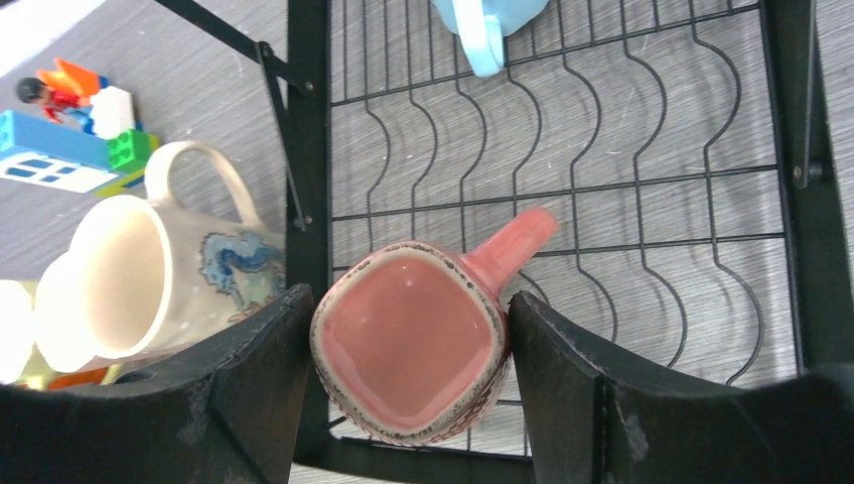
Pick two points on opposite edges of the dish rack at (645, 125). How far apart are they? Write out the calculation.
Real size ≈ 28.7 cm
Edge pixels: (287, 240), (844, 240)
Size in the image = 844 - 287 = 557 px
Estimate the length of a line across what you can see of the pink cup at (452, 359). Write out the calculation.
Real size ≈ 5.3 cm
Edge pixels: (423, 243), (469, 425)
Size in the image = √((469 - 423)² + (425 - 243)²) = 188 px
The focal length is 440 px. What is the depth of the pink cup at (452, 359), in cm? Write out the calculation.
Depth = focal length × real size / size in the image = 440 × 5.3 / 188 = 12.4 cm
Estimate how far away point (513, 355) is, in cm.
13.8
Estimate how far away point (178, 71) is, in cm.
44.1
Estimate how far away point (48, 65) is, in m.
0.533
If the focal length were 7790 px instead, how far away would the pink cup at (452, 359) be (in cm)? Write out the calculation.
Depth = focal length × real size / size in the image = 7790 × 5.3 / 188 = 219.6 cm
